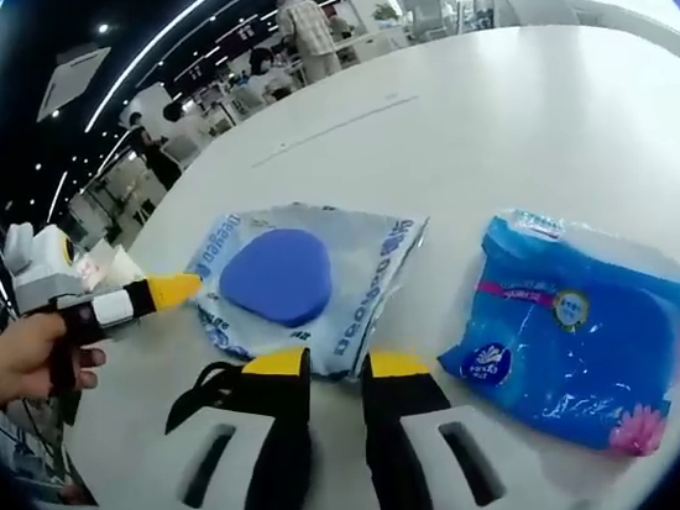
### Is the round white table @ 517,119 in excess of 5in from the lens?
Yes

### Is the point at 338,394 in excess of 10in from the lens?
No

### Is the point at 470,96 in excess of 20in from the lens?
No

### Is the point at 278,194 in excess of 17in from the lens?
No

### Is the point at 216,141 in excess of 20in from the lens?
Yes

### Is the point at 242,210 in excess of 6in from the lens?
Yes

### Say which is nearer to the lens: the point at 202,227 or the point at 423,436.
Going with the point at 423,436.

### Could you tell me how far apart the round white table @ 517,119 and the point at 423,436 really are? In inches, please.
Just about 10.8in.

